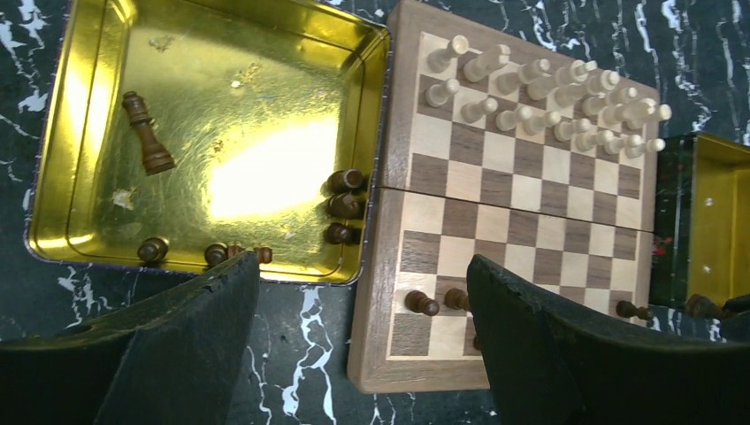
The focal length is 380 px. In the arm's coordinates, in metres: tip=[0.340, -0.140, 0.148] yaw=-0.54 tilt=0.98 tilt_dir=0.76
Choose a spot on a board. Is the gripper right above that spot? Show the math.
Board: at (491, 192)
Spot straight below the gripper: (297, 250)
Error right in the picture: about 0.148 m
Error up in the picture: about 0.043 m
Picture right, in the arm's axes = (cos(yaw), sin(yaw)) = (cos(-0.54), sin(-0.54)) = (0.858, -0.514)
Picture up, in the arm's axes = (-sin(yaw), cos(yaw)) = (0.514, 0.858)
Move = error right * picture right + error up * picture up = 0.148 * (0.858, -0.514) + 0.043 * (0.514, 0.858) = (0.149, -0.039) m
New position = tip + move = (0.340, -0.140) + (0.149, -0.039) = (0.489, -0.179) m
Length of the move = sqrt(0.149^2 + (-0.039)^2) = 0.154 m
Lined up (within 0.02 m)? 0.154 >= 0.02, so no
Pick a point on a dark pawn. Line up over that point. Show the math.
Dark pawn: at (417, 301)
Spot straight below the gripper: (297, 250)
Error right in the picture: about 0.080 m
Error up in the picture: about -0.036 m
Picture right, in the arm's axes = (cos(yaw), sin(yaw)) = (cos(-0.54), sin(-0.54)) = (0.858, -0.514)
Picture up, in the arm's axes = (-sin(yaw), cos(yaw)) = (0.514, 0.858)
Move = error right * picture right + error up * picture up = 0.080 * (0.858, -0.514) + (-0.036) * (0.514, 0.858) = (0.050, -0.072) m
New position = tip + move = (0.340, -0.140) + (0.050, -0.072) = (0.390, -0.212) m
Length of the move = sqrt(0.050^2 + (-0.072)^2) = 0.088 m
Already lined up (within 0.02 m)? 0.088 >= 0.02, so no
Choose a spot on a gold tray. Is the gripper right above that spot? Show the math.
Gold tray: at (256, 74)
Spot straight below the gripper: (297, 250)
Error right in the picture: about -0.030 m
Error up in the picture: about 0.120 m
Picture right, in the arm's axes = (cos(yaw), sin(yaw)) = (cos(-0.54), sin(-0.54)) = (0.858, -0.514)
Picture up, in the arm's axes = (-sin(yaw), cos(yaw)) = (0.514, 0.858)
Move = error right * picture right + error up * picture up = -0.030 * (0.858, -0.514) + 0.120 * (0.514, 0.858) = (0.036, 0.118) m
New position = tip + move = (0.340, -0.140) + (0.036, 0.118) = (0.376, -0.022) m
Length of the move = sqrt(0.036^2 + 0.118^2) = 0.123 m
Lined up (within 0.02 m)? 0.123 >= 0.02, so no
